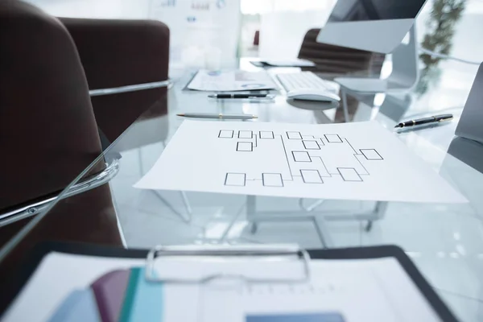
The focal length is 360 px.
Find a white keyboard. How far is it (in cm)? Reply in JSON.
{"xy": [306, 81], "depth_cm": 75.2}
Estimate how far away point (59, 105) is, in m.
0.448
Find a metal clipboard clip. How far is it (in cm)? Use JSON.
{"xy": [227, 253], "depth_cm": 28.0}
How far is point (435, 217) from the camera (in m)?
0.333
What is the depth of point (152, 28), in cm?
90.0
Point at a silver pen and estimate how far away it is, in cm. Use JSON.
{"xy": [218, 116], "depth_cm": 52.1}
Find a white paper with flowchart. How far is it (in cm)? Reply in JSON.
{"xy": [296, 162], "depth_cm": 39.3}
